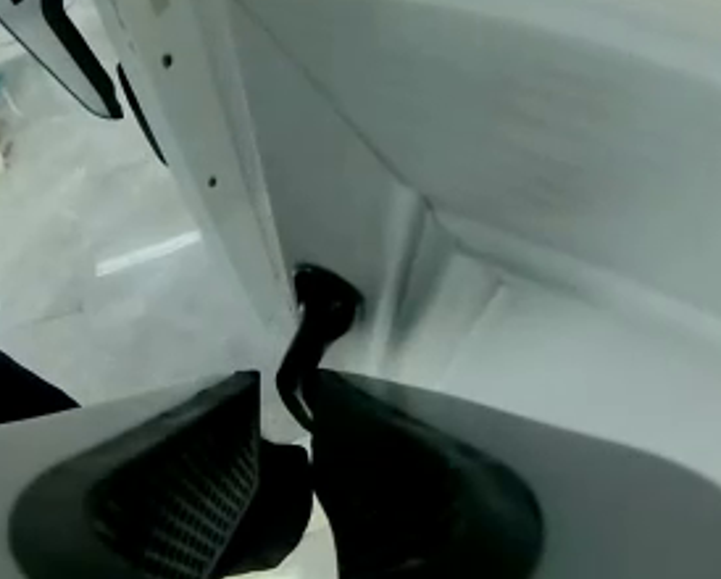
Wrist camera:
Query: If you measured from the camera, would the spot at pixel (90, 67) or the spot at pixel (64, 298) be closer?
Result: spot at pixel (90, 67)
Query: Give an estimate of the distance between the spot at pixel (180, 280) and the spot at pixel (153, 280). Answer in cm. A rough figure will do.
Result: 6
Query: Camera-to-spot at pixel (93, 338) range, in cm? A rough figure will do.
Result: 71
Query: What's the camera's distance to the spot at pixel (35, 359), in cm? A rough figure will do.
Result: 68
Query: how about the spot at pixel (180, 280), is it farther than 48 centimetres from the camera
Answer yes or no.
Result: Yes
